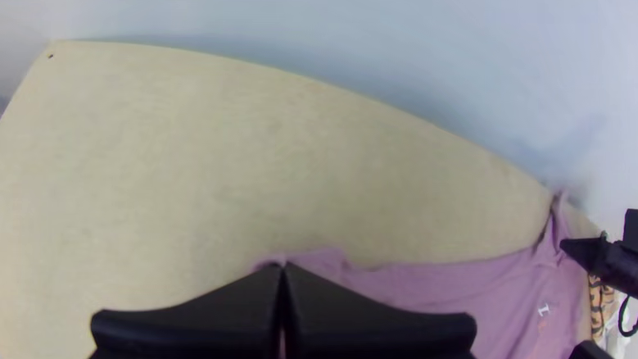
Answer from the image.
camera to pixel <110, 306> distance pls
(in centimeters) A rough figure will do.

14 centimeters.

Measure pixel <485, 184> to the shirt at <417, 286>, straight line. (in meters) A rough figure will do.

0.16 meters.

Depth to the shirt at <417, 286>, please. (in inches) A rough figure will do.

9 inches.

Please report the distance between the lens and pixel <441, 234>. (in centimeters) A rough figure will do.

25 centimeters.

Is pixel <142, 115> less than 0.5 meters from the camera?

Yes.

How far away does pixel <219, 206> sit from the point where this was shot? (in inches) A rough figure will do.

8 inches.

